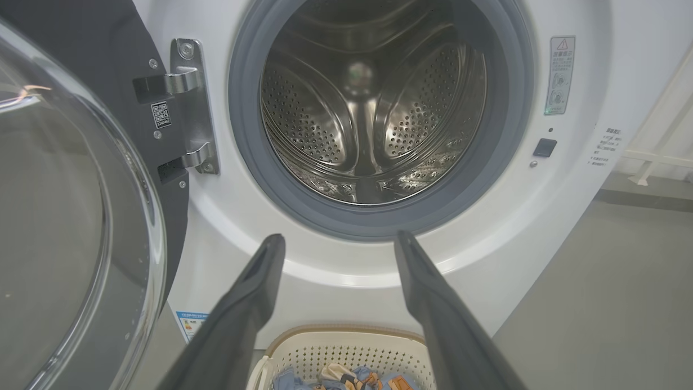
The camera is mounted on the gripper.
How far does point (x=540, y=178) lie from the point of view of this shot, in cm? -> 35 centimetres
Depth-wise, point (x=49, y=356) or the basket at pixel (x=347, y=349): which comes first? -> point (x=49, y=356)
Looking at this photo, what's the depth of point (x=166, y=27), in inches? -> 9 inches
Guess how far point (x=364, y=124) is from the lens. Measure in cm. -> 62 centimetres
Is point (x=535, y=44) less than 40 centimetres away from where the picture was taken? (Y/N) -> Y
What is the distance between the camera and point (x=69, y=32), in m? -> 0.15 metres
